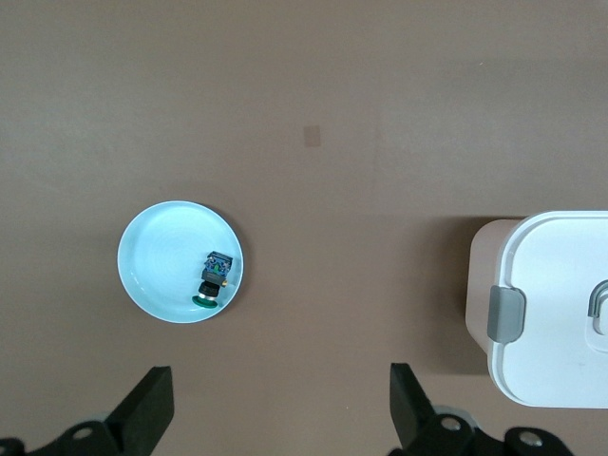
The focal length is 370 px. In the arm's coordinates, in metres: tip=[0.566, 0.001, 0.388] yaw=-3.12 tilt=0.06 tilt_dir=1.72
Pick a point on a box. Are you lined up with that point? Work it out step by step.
Box: pixel (560, 313)
Where the gripper would land: (298, 234)
Error right in the picture: about 0.299 m
Error up in the picture: about -0.072 m
Picture right, in the arm's axes = (cos(yaw), sin(yaw)) = (cos(-3.12), sin(-3.12)) = (-1.000, -0.022)
Picture up, in the arm's axes = (-sin(yaw), cos(yaw)) = (0.022, -1.000)
Move = error right * picture right + error up * picture up = 0.299 * (-1.000, -0.022) + (-0.072) * (0.022, -1.000) = (-0.301, 0.065) m
Goal = tip + move = (0.566, 0.001) + (-0.301, 0.065) = (0.265, 0.066) m
Distance to move = sqrt((-0.301)^2 + 0.065^2) = 0.308 m
Lined up (within 0.02 m)? 0.308 >= 0.02, so no
